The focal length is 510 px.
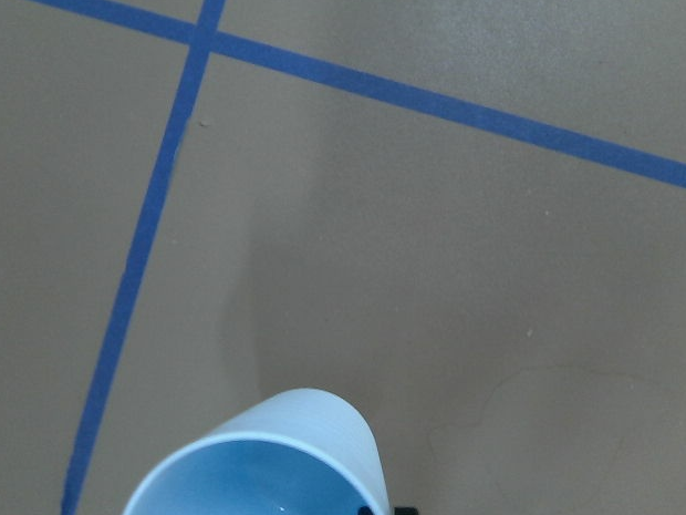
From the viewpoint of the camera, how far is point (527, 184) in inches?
9.08

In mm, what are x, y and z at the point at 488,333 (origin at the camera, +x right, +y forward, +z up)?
(66, 233, -35)

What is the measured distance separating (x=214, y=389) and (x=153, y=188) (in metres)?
0.099

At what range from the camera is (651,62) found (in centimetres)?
22.5

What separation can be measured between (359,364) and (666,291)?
0.462 feet

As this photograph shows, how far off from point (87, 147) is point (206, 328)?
4.06 inches

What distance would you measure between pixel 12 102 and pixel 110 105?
4.9 centimetres

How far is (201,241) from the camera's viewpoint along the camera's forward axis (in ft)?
0.793

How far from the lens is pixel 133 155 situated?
243mm

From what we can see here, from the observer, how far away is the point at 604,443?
230 mm

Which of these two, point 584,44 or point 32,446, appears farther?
point 32,446

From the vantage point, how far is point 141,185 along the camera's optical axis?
0.797 feet

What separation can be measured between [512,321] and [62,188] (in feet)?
0.725

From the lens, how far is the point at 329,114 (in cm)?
23.6

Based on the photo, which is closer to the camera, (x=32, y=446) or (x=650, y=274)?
(x=650, y=274)

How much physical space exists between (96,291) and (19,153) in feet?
0.253

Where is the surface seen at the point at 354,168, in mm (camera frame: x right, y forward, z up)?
(5, 236, 41)

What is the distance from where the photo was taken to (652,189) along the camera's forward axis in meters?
0.227

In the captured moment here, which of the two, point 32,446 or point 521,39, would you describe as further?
point 32,446

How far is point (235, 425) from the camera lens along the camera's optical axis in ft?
0.556

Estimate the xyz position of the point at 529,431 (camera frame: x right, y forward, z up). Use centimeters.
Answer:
(8.5, 23.3, -7.9)
